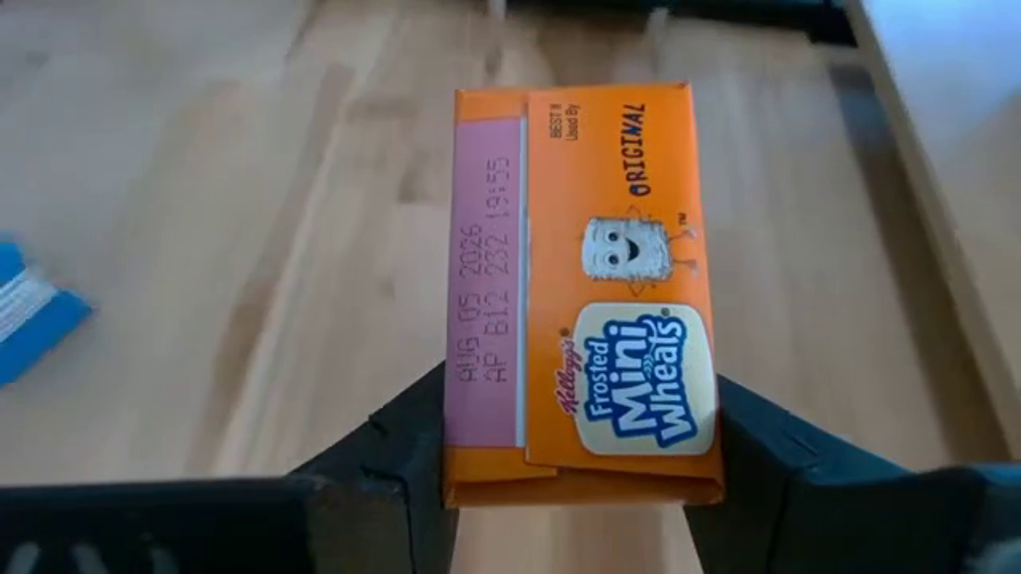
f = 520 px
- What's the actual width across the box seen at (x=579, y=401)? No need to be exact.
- 4 centimetres.
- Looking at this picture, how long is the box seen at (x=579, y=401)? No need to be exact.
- 7 centimetres.
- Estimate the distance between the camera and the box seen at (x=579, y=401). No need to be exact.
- 8 centimetres.
